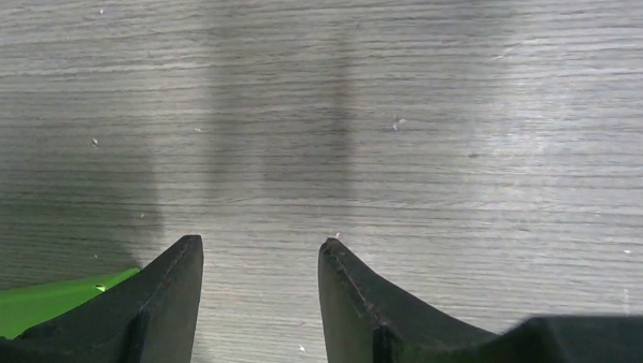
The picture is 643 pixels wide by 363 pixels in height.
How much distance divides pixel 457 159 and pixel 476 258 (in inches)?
1.53

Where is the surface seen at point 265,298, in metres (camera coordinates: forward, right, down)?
(0.193, -0.024, 0.049)

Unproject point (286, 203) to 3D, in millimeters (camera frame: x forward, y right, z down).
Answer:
(178, -14, 9)

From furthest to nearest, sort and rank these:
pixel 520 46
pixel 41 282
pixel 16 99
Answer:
pixel 41 282 → pixel 16 99 → pixel 520 46

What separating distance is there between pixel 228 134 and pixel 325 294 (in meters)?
0.07

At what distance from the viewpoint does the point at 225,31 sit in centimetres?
16.0

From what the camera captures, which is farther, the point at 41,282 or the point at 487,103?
the point at 41,282

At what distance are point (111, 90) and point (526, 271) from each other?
0.17 meters

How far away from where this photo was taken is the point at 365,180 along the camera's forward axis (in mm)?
172

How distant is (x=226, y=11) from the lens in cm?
15.7

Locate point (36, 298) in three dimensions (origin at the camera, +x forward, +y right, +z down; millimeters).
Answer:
(185, -123, 50)

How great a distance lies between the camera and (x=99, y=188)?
0.603 ft

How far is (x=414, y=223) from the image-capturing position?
0.18 m

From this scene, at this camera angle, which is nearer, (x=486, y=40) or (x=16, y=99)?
(x=486, y=40)

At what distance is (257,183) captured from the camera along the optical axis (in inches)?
6.95

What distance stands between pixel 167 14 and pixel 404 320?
0.435 ft

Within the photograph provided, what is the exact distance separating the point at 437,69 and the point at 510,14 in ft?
0.09

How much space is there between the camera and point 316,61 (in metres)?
0.16

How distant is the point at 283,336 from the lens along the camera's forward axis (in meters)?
0.20

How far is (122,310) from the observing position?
8.1cm

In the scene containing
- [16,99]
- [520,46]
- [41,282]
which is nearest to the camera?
[520,46]

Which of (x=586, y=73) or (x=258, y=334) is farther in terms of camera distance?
(x=258, y=334)

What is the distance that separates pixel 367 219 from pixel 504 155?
0.05 meters
